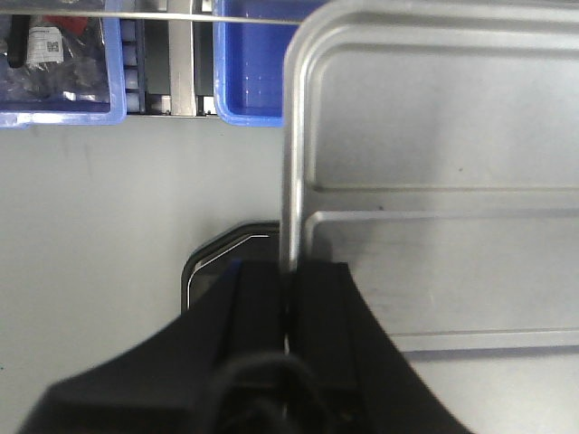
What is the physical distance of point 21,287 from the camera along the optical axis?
3.500ft

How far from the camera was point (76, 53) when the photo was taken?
649 millimetres

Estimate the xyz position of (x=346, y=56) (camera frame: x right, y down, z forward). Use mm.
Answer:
(17, -38, 116)

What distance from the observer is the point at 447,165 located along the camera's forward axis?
126 mm

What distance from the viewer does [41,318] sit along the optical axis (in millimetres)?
990

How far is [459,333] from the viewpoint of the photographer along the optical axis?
149 mm

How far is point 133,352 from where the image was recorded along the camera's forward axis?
0.075 metres

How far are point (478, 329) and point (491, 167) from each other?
5.6 centimetres

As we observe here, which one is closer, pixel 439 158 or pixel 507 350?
pixel 439 158

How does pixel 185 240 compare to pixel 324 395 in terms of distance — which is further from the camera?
pixel 185 240

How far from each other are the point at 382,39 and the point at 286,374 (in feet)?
0.283

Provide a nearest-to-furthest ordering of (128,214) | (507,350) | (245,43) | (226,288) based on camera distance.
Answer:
(226,288), (507,350), (245,43), (128,214)

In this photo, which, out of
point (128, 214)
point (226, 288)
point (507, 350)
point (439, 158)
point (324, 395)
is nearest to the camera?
point (324, 395)

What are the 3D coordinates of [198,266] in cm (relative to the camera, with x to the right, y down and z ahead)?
(-17.0, 13.2, 90.3)

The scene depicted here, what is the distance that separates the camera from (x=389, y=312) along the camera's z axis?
14.4 cm

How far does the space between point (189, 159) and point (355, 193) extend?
874 millimetres

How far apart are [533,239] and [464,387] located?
0.185ft

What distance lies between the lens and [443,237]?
0.137 m

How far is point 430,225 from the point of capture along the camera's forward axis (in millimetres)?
135

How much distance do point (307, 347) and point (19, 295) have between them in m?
1.187

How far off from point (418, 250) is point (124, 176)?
0.996 m

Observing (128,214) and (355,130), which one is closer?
(355,130)

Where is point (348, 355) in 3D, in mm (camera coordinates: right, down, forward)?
(12, 28, 80)
